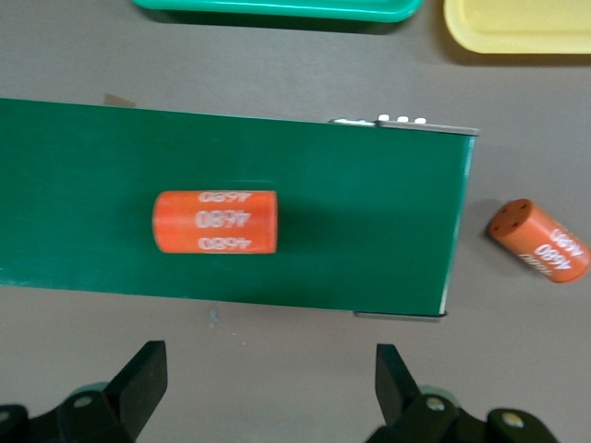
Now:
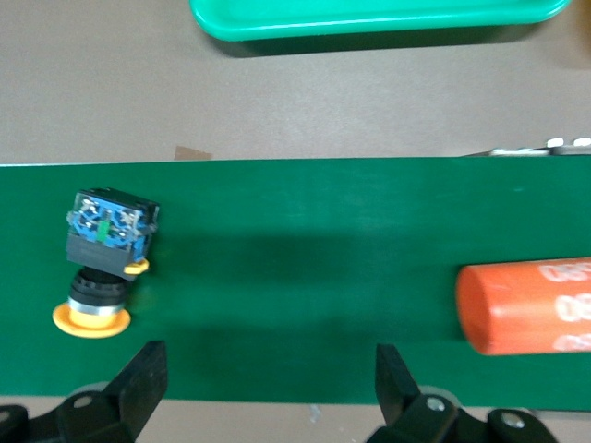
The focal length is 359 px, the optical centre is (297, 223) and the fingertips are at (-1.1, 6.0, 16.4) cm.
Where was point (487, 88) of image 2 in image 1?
[359, 70]
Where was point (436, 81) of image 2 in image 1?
[320, 60]
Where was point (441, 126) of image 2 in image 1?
[322, 98]
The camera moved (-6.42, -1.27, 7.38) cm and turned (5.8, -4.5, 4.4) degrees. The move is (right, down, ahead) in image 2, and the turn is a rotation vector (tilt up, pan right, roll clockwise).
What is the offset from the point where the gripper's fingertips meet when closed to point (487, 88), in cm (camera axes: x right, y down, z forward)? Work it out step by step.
Match in image 1: (359, 70)
Lens distortion: small
Without the rotation = (359, 70) rotated by (-5.8, 4.5, -4.4) degrees = (375, 104)
Parallax in x = 375 - 487 = -112 px
Pixels from centre = 375 - 297 = 78 px
Depth = (focal length * move right - pixels from centre * move ahead) / parallax = (359 * (-6.42) - 78 * 7.38) / (-112) = (-2304.78 - 575.64) / (-112) = -2880.42 / (-112) = 25.7 cm
Right of the camera ~ 13.7 cm
Down from the camera ~ -9.8 cm
Offset = (right, down, depth) - fingertips = (13.7, -9.8, 25.7) - (-1.1, 6.0, 16.4) = (14.8, -15.8, 9.3) cm
Is that point where the fingertips would close? no
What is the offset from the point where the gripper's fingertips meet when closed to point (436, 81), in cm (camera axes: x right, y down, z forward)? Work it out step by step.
Match in image 1: (320, 60)
Lens distortion: small
Without the rotation = (320, 60) rotated by (-5.8, 4.5, -4.4) degrees = (336, 99)
Parallax in x = 336 - 436 = -100 px
Pixels from centre = 336 - 297 = 39 px
Depth = (focal length * move right - pixels from centre * move ahead) / parallax = (359 * (-6.42) - 39 * 7.38) / (-100) = (-2304.78 - 287.82) / (-100) = -2592.6 / (-100) = 25.9 cm
Right of the camera = (x - centre x) * depth / focal length = (436 - 297) * 25.9 / 359 = 10.0 cm
Down from the camera = (y - centre y) * depth / focal length = (81 - 223) * 25.9 / 359 = -10.2 cm
Offset = (right, down, depth) - fingertips = (10.0, -10.2, 25.9) - (-1.1, 6.0, 16.4) = (11.1, -16.2, 9.5) cm
Is that point where the fingertips would close? no
